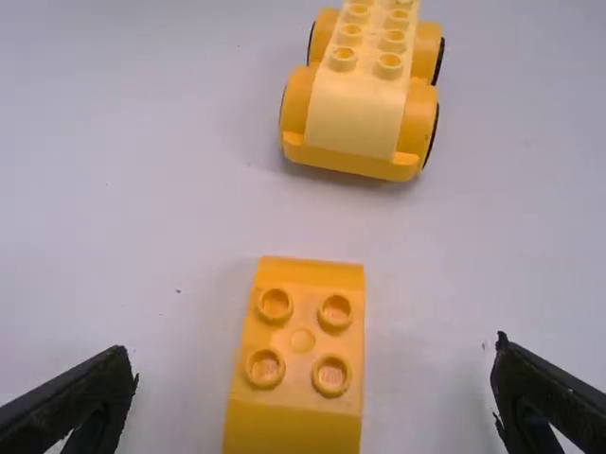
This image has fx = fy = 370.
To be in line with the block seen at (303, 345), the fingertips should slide 2 millimetres to the left.
